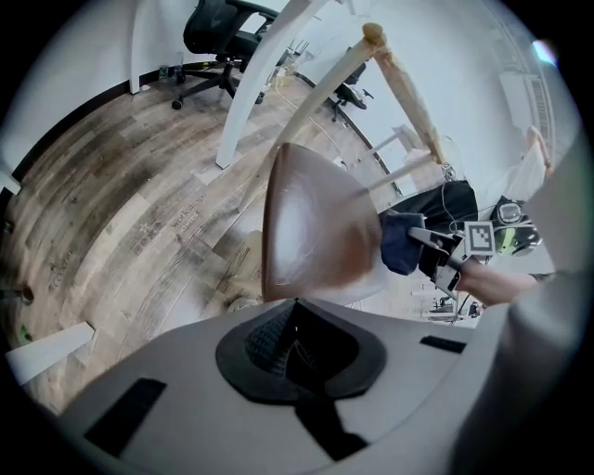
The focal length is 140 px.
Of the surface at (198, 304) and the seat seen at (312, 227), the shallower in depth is the seat seen at (312, 227).
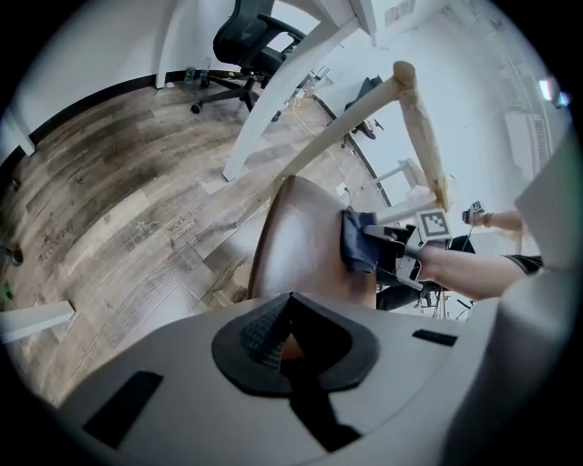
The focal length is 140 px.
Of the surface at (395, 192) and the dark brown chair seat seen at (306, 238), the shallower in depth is the dark brown chair seat seen at (306, 238).
